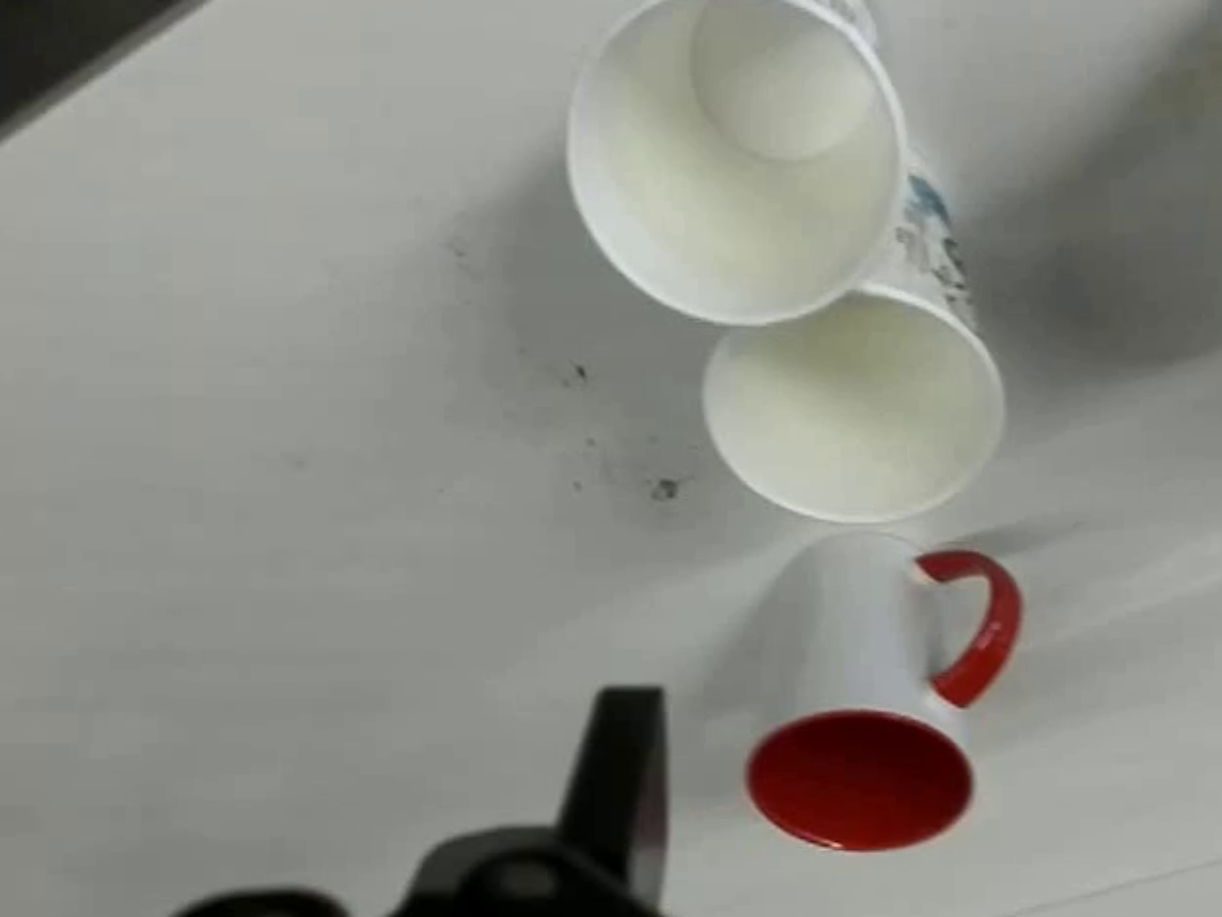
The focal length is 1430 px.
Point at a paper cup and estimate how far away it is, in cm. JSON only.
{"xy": [857, 390], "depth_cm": 45.6}
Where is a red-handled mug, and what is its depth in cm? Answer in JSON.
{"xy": [857, 761], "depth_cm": 58.2}
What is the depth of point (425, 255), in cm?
51.9
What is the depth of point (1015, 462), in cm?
57.0
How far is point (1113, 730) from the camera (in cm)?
68.0
